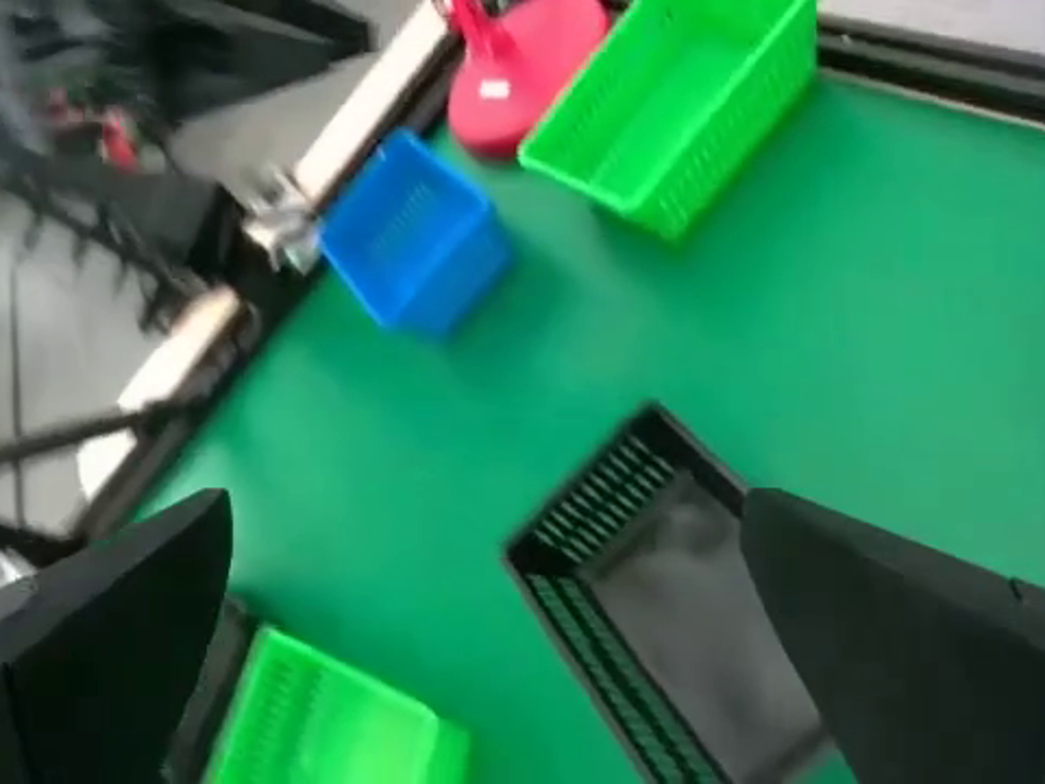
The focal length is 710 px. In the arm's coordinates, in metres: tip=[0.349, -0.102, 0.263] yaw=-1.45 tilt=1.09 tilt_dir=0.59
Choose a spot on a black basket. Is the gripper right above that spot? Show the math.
Black basket: at (601, 523)
Spot straight below the gripper: (876, 704)
Gap right in the picture ≈ -0.098 m
Gap up in the picture ≈ 0.097 m
Picture right, in the arm's axes = (cos(yaw), sin(yaw)) = (cos(-1.45), sin(-1.45)) = (0.121, -0.993)
Picture up, in the arm's axes = (-sin(yaw), cos(yaw)) = (0.993, 0.121)
Move = gap right × picture right + gap up × picture up = -0.098 × (0.121, -0.993) + 0.097 × (0.993, 0.121) = (0.084, 0.109) m
Goal = tip + move = (0.349, -0.102) + (0.084, 0.109) = (0.433, 0.007) m
Distance to move = √(0.084² + 0.109²) = 0.138 m
Lined up (within 0.02 m)? 0.138 ≥ 0.02, so no
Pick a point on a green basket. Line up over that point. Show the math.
Green basket: at (680, 96)
Spot straight below the gripper: (876, 704)
Gap right in the picture ≈ -0.001 m
Gap up in the picture ≈ 0.368 m
Picture right, in the arm's axes = (cos(yaw), sin(yaw)) = (cos(-1.45), sin(-1.45)) = (0.121, -0.993)
Picture up, in the arm's axes = (-sin(yaw), cos(yaw)) = (0.993, 0.121)
Move = gap right × picture right + gap up × picture up = -0.001 × (0.121, -0.993) + 0.368 × (0.993, 0.121) = (0.365, 0.046) m
Goal = tip + move = (0.349, -0.102) + (0.365, 0.046) = (0.714, -0.056) m
Distance to move = √(0.365² + 0.046²) = 0.368 m
Lined up to begin with (within 0.02 m)? 0.368 ≥ 0.02, so no
